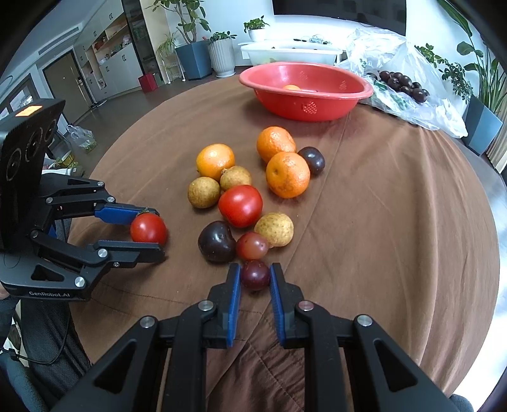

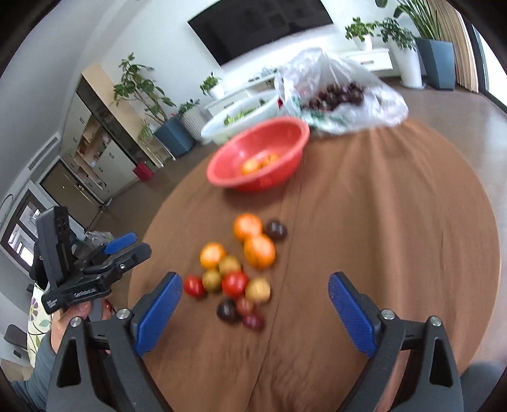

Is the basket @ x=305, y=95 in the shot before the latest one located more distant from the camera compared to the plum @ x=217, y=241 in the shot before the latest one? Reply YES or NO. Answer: YES
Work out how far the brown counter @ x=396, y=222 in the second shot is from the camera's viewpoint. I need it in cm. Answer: 17.0 centimetres
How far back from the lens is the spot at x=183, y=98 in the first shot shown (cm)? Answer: 35.6 centimetres
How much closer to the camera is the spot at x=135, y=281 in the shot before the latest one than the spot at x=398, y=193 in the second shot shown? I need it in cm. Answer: 5.5 centimetres
